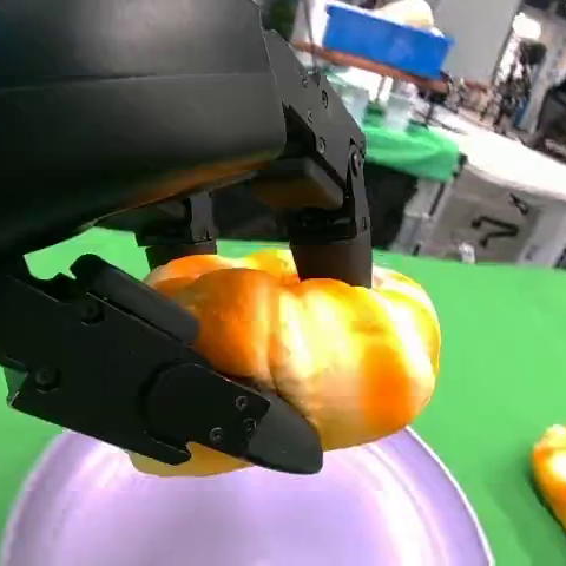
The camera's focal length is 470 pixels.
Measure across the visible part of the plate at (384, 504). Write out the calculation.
True span ~ 19.6 cm
Edge pixels: (18, 498), (465, 498)
Span in pixels = 465 - 18 = 447 px
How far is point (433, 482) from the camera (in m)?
0.237
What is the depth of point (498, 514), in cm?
25.1
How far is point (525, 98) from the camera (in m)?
4.656
